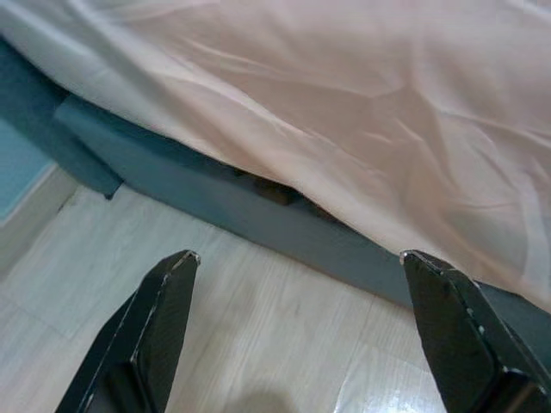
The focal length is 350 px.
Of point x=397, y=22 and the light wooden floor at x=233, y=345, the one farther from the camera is the light wooden floor at x=233, y=345.
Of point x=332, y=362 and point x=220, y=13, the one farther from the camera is point x=332, y=362.
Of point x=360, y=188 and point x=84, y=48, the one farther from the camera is point x=84, y=48.
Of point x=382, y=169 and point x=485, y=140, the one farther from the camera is point x=382, y=169.
